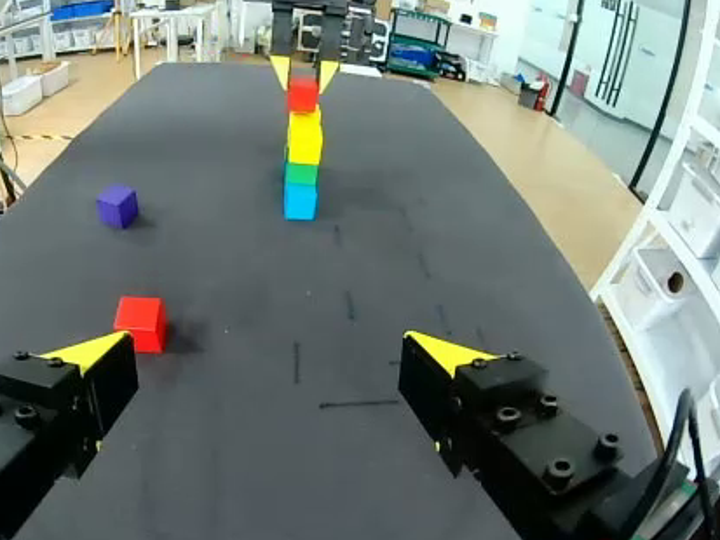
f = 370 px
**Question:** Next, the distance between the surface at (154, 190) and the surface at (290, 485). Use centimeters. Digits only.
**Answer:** 33.4

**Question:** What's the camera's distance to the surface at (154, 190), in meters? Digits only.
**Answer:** 0.359

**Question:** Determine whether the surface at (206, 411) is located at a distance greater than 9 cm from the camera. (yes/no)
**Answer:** yes

